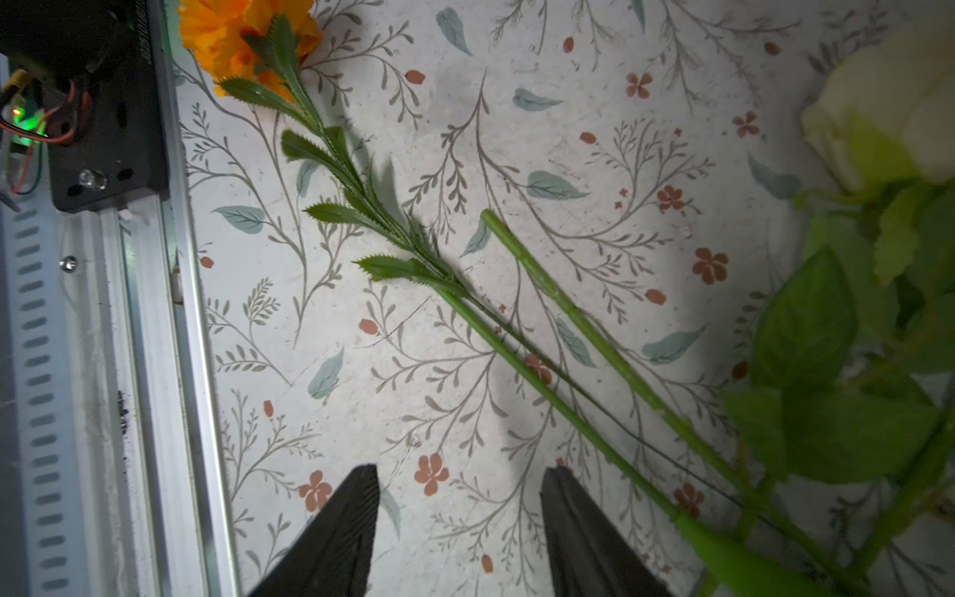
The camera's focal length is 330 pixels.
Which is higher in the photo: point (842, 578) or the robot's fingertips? the robot's fingertips
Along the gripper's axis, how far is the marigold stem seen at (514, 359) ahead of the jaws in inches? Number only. 2.7
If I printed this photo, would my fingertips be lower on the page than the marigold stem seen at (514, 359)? yes
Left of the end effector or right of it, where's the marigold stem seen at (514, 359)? right
